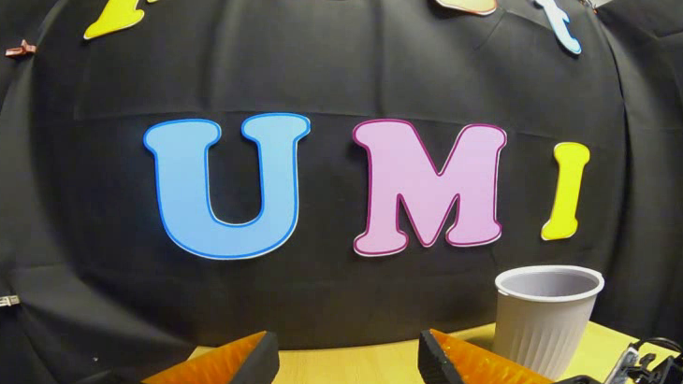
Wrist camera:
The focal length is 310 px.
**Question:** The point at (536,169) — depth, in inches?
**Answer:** about 23.8 in

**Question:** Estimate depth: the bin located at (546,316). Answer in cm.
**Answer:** about 37.7 cm

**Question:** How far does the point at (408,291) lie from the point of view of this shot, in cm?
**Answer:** about 61.2 cm

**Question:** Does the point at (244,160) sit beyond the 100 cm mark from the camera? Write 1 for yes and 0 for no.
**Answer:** 0

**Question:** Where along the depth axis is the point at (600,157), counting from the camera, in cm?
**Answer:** about 62.1 cm

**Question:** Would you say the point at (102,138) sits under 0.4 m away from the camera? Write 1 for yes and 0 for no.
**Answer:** 0

